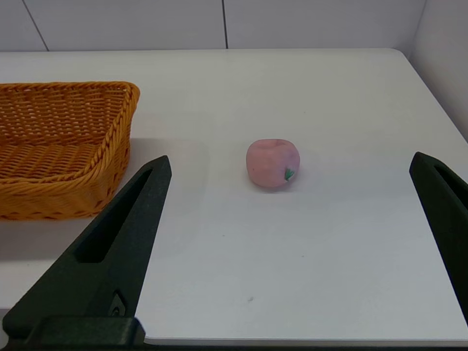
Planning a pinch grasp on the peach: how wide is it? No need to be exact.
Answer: approx. 0.06 m
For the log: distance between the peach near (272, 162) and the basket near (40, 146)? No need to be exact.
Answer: approx. 0.35 m
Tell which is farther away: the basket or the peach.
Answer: the basket
